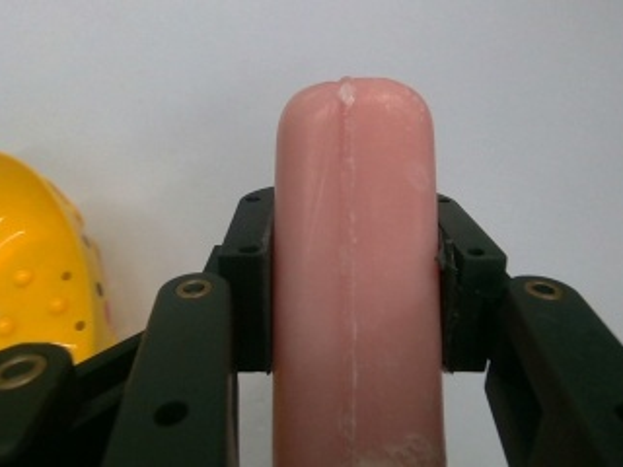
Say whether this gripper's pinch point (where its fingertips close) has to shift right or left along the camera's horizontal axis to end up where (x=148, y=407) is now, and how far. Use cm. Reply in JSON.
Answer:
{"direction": "left", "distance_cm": 3.2}

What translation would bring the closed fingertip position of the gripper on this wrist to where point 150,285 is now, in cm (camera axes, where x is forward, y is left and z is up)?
(9.8, 9.1, -2.3)

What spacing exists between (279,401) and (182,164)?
0.604 feet

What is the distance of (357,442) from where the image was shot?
0.072m

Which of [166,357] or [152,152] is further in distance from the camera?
[152,152]

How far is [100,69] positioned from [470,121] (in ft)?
0.749

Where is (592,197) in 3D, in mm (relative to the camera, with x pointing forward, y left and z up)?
(245, -166, 21)

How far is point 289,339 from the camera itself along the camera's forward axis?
0.078 metres

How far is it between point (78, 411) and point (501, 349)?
0.071 m

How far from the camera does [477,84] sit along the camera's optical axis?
27.0 cm

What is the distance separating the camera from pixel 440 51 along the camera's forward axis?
0.278m

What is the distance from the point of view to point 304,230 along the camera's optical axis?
7.8 cm

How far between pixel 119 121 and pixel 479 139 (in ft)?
0.699

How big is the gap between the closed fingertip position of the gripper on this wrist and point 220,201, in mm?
133

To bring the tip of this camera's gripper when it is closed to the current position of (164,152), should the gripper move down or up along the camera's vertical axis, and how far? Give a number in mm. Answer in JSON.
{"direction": "up", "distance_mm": 47}

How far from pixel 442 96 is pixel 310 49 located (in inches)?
3.54

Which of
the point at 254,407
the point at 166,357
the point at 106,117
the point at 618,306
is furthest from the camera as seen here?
the point at 106,117

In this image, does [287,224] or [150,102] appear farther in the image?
[150,102]

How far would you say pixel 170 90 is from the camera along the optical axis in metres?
0.254

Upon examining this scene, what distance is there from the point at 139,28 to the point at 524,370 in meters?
0.293

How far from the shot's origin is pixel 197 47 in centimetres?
26.8

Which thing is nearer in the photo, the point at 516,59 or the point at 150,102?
the point at 150,102

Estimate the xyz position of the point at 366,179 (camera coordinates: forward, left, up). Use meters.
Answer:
(0.077, -0.010, 0.010)

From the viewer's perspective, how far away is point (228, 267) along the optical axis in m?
0.079

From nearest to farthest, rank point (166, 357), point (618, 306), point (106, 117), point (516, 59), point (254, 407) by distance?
1. point (166, 357)
2. point (254, 407)
3. point (618, 306)
4. point (106, 117)
5. point (516, 59)

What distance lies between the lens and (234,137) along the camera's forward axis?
0.245 meters

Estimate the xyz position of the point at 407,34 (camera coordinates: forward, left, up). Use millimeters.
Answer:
(283, -65, 134)
